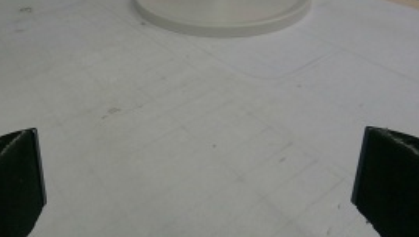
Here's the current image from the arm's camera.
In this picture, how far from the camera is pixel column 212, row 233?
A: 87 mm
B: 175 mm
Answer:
B: 175 mm
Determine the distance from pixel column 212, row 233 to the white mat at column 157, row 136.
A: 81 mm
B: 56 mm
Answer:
A: 81 mm
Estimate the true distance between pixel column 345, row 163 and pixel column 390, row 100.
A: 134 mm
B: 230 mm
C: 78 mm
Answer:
C: 78 mm
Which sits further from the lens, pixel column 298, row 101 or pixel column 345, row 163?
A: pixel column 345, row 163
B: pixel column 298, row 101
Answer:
B: pixel column 298, row 101
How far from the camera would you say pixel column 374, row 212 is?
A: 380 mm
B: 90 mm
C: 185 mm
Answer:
B: 90 mm
